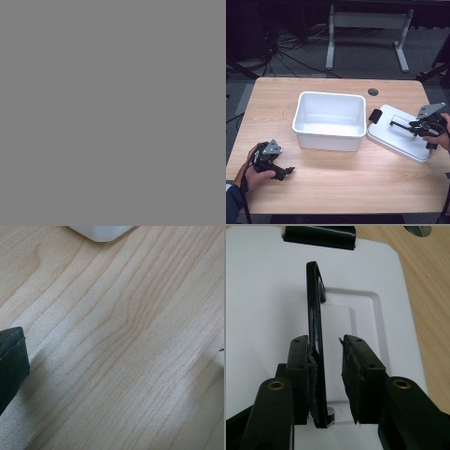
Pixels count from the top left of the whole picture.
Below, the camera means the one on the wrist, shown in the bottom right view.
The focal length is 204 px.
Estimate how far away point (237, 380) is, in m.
0.139
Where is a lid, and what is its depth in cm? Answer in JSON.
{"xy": [251, 319], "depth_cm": 15.4}
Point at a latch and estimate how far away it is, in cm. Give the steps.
Location: (319, 236)
Edge pixels: (283, 238), (355, 238)
Span in the image = 355 − 283 = 72 px
True span ≈ 6.6 cm
Depth = focal length × true span / span in the image = 204 × 6.6 / 72 = 18.7 cm
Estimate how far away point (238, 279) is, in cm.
16.2
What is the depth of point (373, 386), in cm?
7.6
